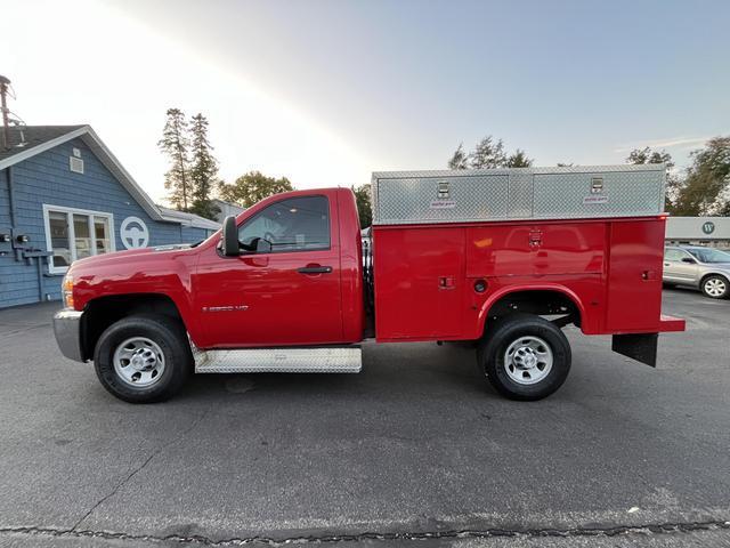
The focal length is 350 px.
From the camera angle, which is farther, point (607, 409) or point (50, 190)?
point (50, 190)

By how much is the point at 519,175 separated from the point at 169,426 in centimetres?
405

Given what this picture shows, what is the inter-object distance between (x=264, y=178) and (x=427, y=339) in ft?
220

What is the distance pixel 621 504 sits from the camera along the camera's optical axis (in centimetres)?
223

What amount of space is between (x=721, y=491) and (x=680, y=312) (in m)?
7.97

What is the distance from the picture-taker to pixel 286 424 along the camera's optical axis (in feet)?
10.7

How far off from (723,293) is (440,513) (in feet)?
42.2

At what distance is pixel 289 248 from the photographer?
3.62 meters

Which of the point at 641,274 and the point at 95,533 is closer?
the point at 95,533

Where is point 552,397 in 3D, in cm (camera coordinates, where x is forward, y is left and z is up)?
(375, -200, -132)

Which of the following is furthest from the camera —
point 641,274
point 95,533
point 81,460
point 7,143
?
point 7,143

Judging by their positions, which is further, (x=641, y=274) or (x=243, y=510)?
(x=641, y=274)

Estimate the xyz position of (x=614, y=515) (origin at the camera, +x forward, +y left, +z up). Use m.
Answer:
(2.14, -1.52, -1.47)

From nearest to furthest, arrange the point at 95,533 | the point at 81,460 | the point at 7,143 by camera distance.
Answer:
1. the point at 95,533
2. the point at 81,460
3. the point at 7,143

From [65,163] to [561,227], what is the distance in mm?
13596

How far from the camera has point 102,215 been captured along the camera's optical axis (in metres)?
12.1

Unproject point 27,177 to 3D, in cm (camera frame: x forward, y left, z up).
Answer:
(962, 924, 264)

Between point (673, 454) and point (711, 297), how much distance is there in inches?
439

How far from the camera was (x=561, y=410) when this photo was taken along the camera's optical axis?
346cm

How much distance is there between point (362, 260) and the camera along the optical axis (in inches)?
143

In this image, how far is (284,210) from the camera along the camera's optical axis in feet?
12.1

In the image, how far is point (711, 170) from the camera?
141 feet

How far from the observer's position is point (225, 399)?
3.79 m
